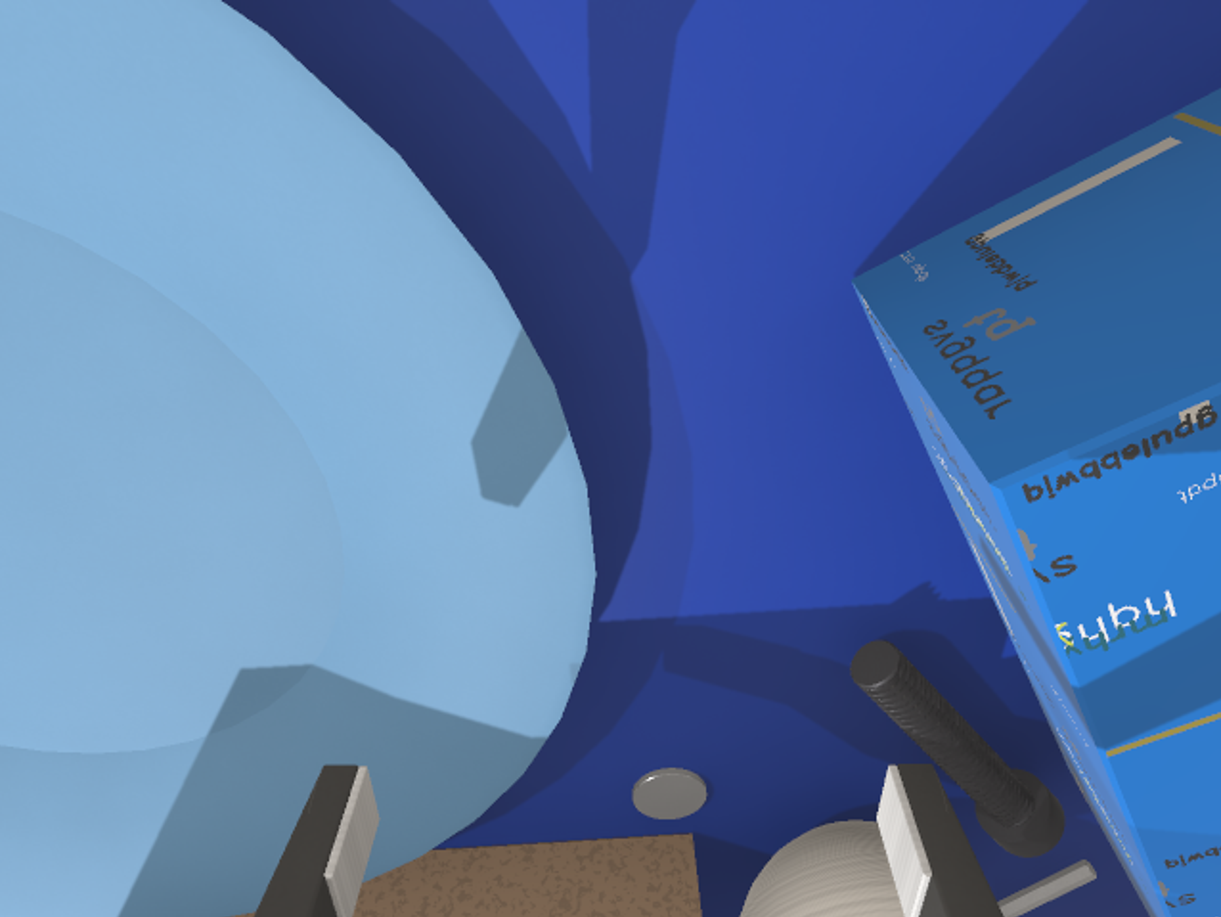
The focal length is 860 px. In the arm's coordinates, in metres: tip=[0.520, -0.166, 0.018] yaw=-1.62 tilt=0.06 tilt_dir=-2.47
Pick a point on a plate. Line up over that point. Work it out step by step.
Plate: at (155, 468)
Spot straight below the gripper: (617, 569)
Gap right in the image ~ -0.084 m
Gap up in the image ~ 0.031 m
Image right, in the arm's axes = (cos(yaw), sin(yaw)) = (cos(-1.62), sin(-1.62)) = (-0.049, -0.999)
Image up, in the arm's axes = (-sin(yaw), cos(yaw)) = (0.999, -0.049)
Move = gap right * image right + gap up * image up = -0.084 * (-0.049, -0.999) + 0.031 * (0.999, -0.049) = (0.035, 0.082) m
Target = tip + move = (0.520, -0.166) + (0.035, 0.082) = (0.555, -0.084) m
Length of the move = sqrt(0.035**2 + 0.082**2) = 0.089 m
Lined up to begin with (within 0.02 m)? 0.089 >= 0.02, so no
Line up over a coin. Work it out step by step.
Coin: at (668, 793)
Spot straight below the gripper: (617, 569)
Gap right in the image ~ 0.013 m
Gap up in the image ~ -0.072 m
Image right, in the arm's axes = (cos(yaw), sin(yaw)) = (cos(-1.62), sin(-1.62)) = (-0.049, -0.999)
Image up, in the arm's axes = (-sin(yaw), cos(yaw)) = (0.999, -0.049)
Move = gap right * image right + gap up * image up = 0.013 * (-0.049, -0.999) + (-0.072) * (0.999, -0.049) = (-0.073, -0.009) m
Target = tip + move = (0.520, -0.166) + (-0.073, -0.009) = (0.447, -0.175) m
Length of the move = sqrt((-0.073)**2 + (-0.009)**2) = 0.074 m
Lined up to begin with (within 0.02 m)? 0.074 >= 0.02, so no
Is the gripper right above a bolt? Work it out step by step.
Bolt: at (961, 753)
Spot straight below the gripper: (617, 569)
Gap right in the image ~ 0.076 m
Gap up in the image ~ -0.044 m
Image right, in the arm's axes = (cos(yaw), sin(yaw)) = (cos(-1.62), sin(-1.62)) = (-0.049, -0.999)
Image up, in the arm's axes = (-sin(yaw), cos(yaw)) = (0.999, -0.049)
Move = gap right * image right + gap up * image up = 0.076 * (-0.049, -0.999) + (-0.044) * (0.999, -0.049) = (-0.048, -0.074) m
Target = tip + move = (0.520, -0.166) + (-0.048, -0.074) = (0.472, -0.240) m
Length of the move = sqrt((-0.048)**2 + (-0.074)**2) = 0.088 m
Lined up (within 0.02 m)? 0.088 >= 0.02, so no
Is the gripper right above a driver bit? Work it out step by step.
Driver bit: at (1047, 889)
Spot straight below the gripper: (617, 569)
Gap right in the image ~ 0.123 m
Gap up in the image ~ -0.122 m
Image right, in the arm's axes = (cos(yaw), sin(yaw)) = (cos(-1.62), sin(-1.62)) = (-0.049, -0.999)
Image up, in the arm's axes = (-sin(yaw), cos(yaw)) = (0.999, -0.049)
Move = gap right * image right + gap up * image up = 0.123 * (-0.049, -0.999) + (-0.122) * (0.999, -0.049) = (-0.128, -0.117) m
Target = tip + move = (0.520, -0.166) + (-0.128, -0.117) = (0.392, -0.283) m
Length of the move = sqrt((-0.128)**2 + (-0.117)**2) = 0.173 m
Lined up (within 0.02 m)? 0.173 >= 0.02, so no
